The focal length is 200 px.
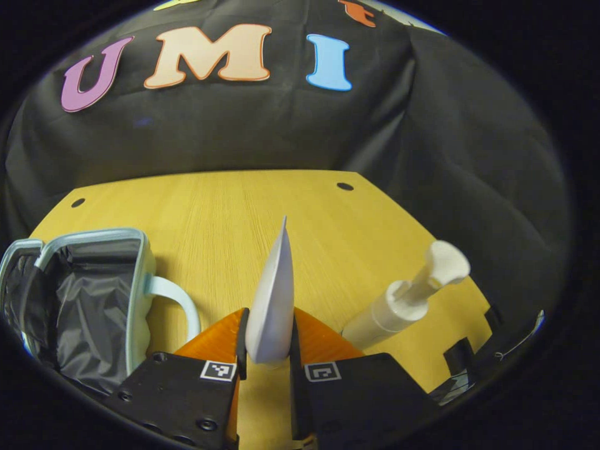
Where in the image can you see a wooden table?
(222, 212)

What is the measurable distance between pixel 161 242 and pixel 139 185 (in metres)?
0.316

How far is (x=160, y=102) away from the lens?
1.121ft

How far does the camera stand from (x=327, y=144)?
638mm

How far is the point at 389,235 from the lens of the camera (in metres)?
0.414

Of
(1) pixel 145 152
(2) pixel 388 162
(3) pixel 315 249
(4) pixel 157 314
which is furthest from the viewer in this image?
(2) pixel 388 162

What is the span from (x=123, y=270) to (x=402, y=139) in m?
0.958

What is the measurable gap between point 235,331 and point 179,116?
1.920 feet

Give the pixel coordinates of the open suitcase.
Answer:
[78,293]

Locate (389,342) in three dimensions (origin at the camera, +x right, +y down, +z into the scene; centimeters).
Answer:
(12.8, 17.7, 20.8)

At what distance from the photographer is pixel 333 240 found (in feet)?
1.209

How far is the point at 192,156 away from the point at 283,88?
357 millimetres

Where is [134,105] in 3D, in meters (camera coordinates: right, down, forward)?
(-0.429, -0.383, 0.304)

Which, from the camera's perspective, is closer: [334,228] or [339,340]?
[339,340]

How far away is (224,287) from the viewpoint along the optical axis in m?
0.246

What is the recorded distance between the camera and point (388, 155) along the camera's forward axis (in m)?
0.727

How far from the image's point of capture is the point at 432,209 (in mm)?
737

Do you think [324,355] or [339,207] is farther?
[339,207]

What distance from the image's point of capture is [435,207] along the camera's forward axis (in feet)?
2.396

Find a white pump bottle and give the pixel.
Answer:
(404, 303)
